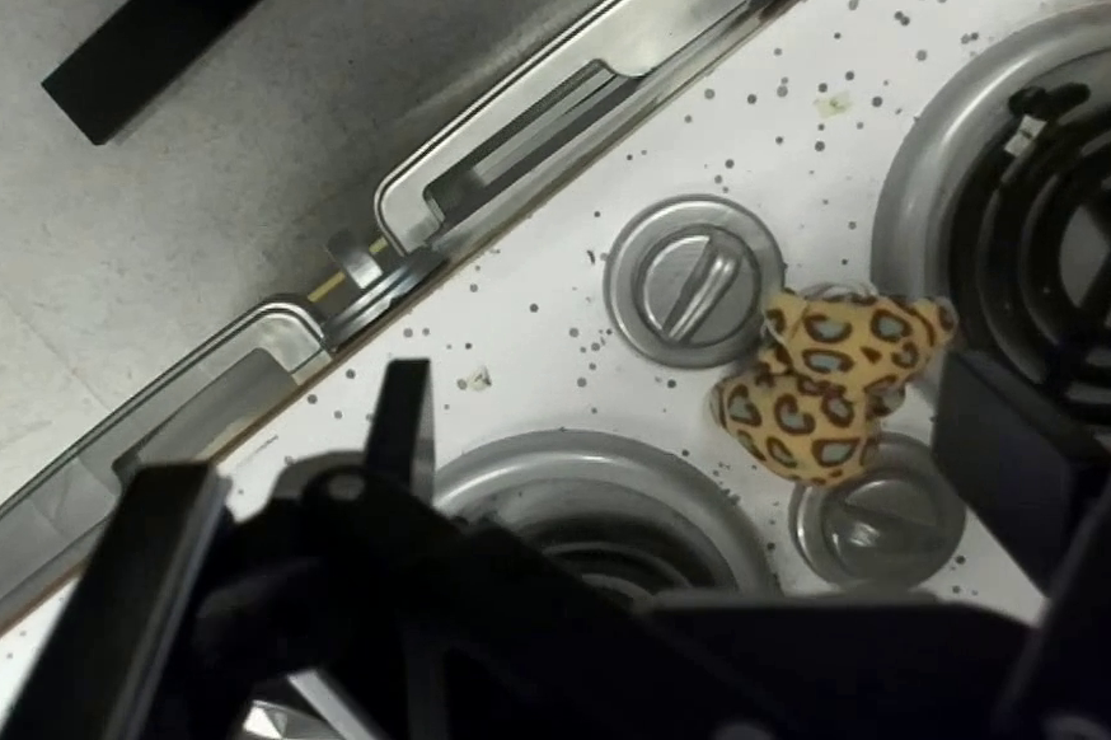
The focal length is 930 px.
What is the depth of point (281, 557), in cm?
10.4
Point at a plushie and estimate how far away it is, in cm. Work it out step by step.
Location: (817, 385)
Edges: (761, 464), (877, 295)
Span in pixels = sqrt((877 - 761)**2 + (464 - 295)**2) = 205 px
Actual span ~ 5.7 cm
Depth = focal length * actual span / span in pixels = 930 * 5.7 / 205 = 25.9 cm
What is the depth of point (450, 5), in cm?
82.0
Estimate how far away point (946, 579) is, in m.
0.302
